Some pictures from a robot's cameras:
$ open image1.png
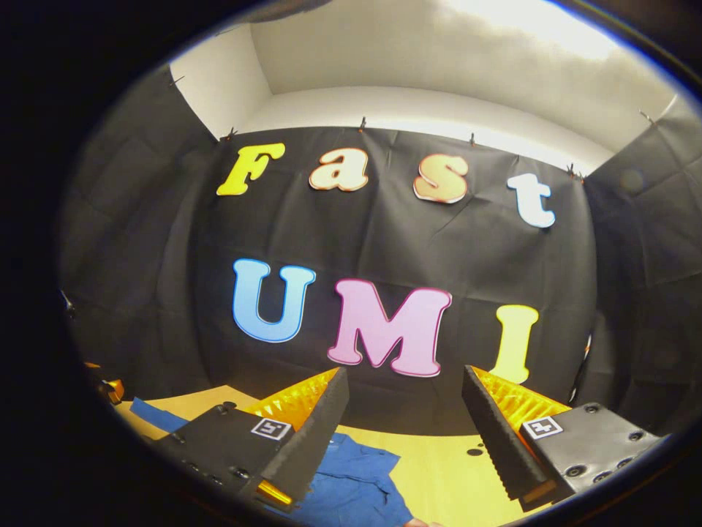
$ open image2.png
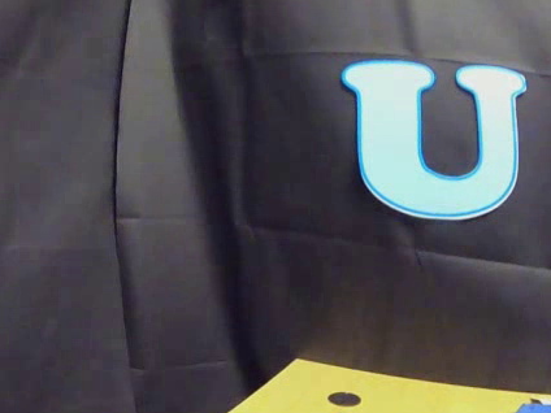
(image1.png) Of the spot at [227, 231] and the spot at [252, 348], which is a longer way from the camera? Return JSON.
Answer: {"estimate": "spot at [227, 231]"}
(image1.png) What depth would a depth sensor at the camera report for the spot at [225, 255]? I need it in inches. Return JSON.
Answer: {"estimate_in": 32.6}
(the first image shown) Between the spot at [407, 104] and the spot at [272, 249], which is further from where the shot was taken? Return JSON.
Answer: {"estimate": "spot at [407, 104]"}
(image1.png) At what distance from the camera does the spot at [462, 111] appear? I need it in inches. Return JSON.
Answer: {"estimate_in": 39.6}
